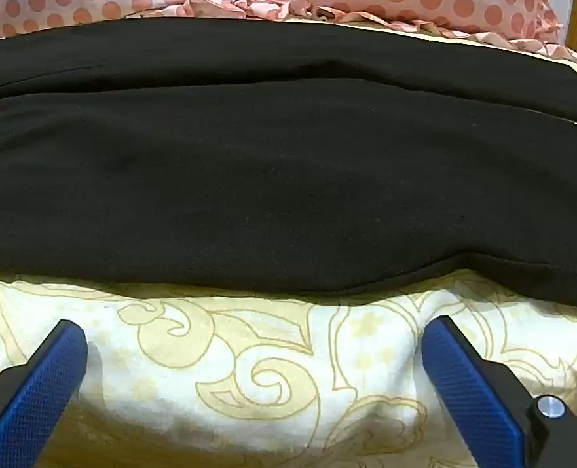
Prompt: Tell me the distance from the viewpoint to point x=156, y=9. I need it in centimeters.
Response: 42.6

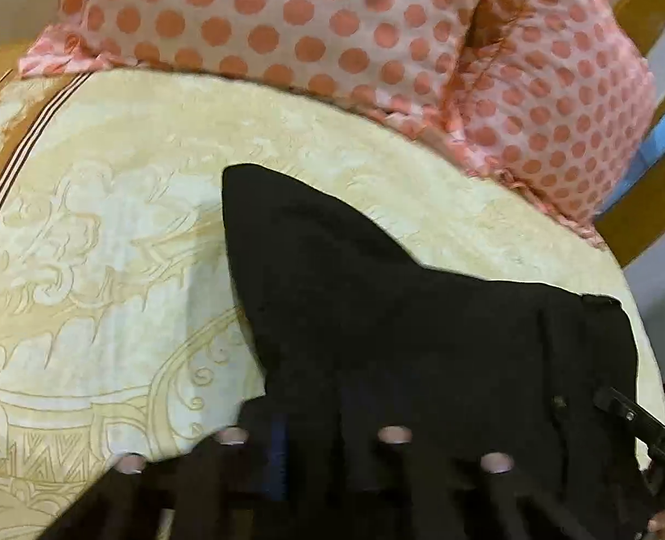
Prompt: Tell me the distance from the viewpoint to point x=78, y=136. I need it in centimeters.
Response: 16.8

